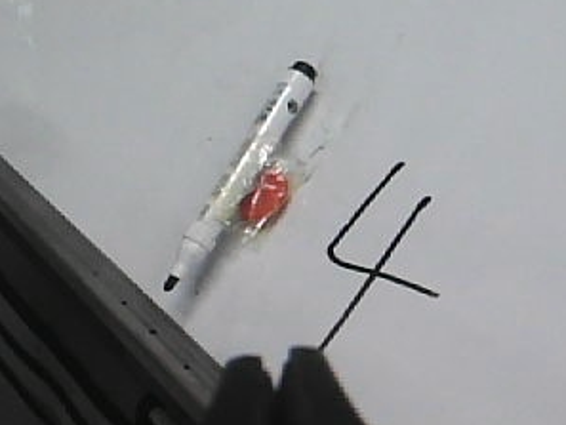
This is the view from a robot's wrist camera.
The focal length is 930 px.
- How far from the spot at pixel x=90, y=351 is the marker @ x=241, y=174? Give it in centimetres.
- roughly 15 cm
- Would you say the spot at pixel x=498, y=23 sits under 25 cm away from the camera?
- no
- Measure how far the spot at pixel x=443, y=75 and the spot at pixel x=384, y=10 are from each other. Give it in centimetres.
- roughly 6 cm
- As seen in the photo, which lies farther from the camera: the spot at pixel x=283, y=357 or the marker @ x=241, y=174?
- the marker @ x=241, y=174
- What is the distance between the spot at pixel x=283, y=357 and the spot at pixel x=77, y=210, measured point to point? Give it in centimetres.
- roughly 19 cm
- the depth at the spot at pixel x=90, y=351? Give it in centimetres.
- roughly 54 cm
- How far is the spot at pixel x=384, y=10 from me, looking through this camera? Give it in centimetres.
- roughly 47 cm
